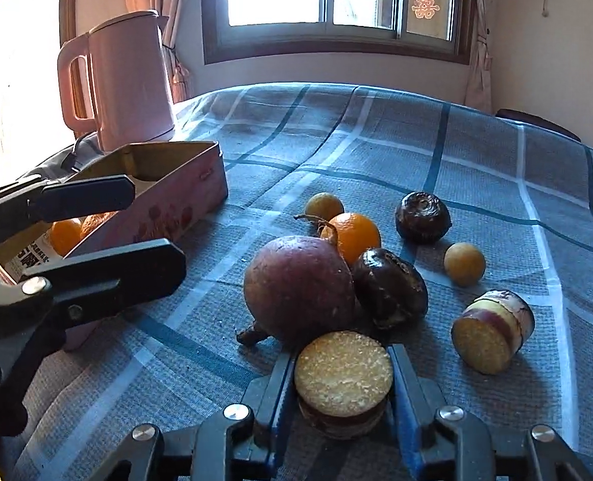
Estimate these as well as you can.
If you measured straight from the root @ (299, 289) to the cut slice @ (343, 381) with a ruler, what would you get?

4.0 centimeters

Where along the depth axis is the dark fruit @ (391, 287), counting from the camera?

13.4 centimeters

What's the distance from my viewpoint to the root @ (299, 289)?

12.1 centimeters

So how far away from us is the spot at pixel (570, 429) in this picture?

7.9 centimeters

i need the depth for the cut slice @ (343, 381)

9.6 centimeters

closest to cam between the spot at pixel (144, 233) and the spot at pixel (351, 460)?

the spot at pixel (351, 460)

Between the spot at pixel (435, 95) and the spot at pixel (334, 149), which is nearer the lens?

the spot at pixel (334, 149)

